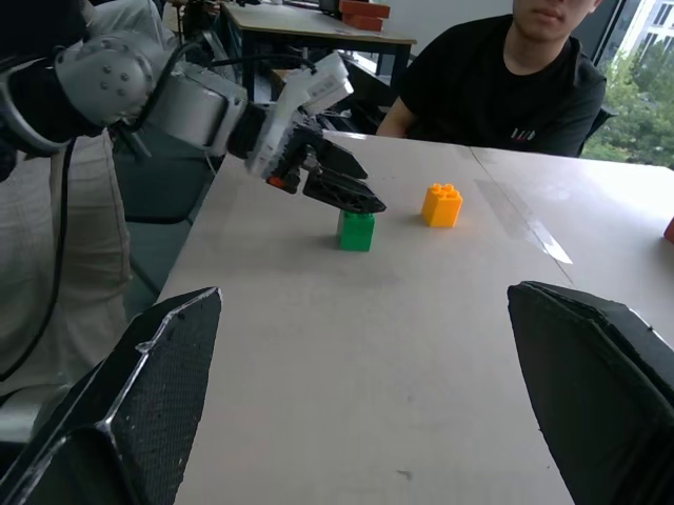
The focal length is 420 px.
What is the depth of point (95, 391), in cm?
6.1
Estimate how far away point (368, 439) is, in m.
0.25
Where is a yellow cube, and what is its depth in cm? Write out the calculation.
Position in the image: (443, 202)
Edges: (423, 205), (460, 205)
Size in the image = 460 − 423 = 37 px
True size ≈ 4.1 cm
Distance = focal length × true size / size in the image = 420 × 4.1 / 37 = 46.5 cm
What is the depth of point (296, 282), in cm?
36.5
